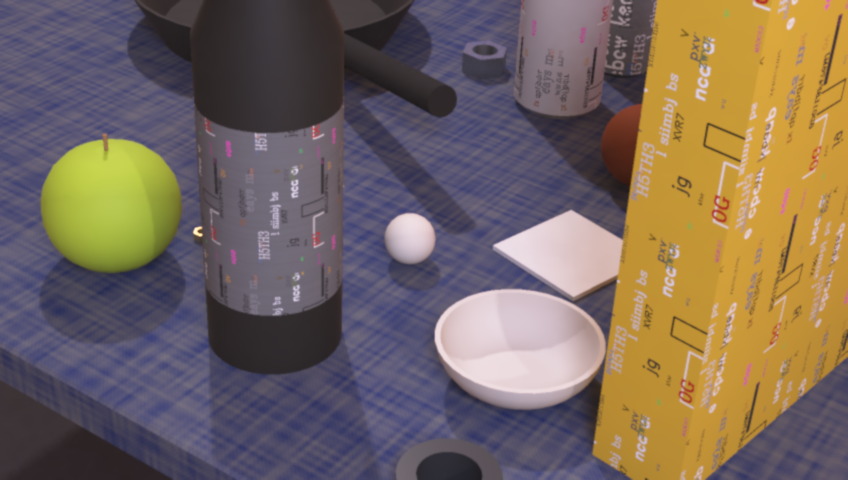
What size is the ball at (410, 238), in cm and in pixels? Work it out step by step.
Physical size ≈ 3.0 cm
Opposite edges: (410, 213), (410, 263)
Size in pixels = 263 - 213 = 50 px
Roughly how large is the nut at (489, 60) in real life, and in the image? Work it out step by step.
Physical size ≈ 3.4 cm
Opposite edges: (462, 60), (505, 60)
Size in pixels = 505 - 462 = 43 px
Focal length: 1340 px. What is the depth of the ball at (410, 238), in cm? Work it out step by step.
Distance = focal length × physical size / size in pixels = 1340 × 3.0 / 50 = 80.4 cm
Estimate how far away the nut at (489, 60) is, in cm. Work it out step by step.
Distance = focal length × physical size / size in pixels = 1340 × 3.4 / 43 = 106.0 cm
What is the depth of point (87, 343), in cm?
75.2
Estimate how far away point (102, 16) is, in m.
1.123
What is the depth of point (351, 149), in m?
0.950
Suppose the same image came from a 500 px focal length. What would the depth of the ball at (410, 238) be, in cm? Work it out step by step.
Distance = focal length × physical size / size in pixels = 500 × 3.0 / 50 = 30.0 cm
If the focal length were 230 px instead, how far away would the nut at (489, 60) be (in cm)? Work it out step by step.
Distance = focal length × physical size / size in pixels = 230 × 3.4 / 43 = 18.2 cm
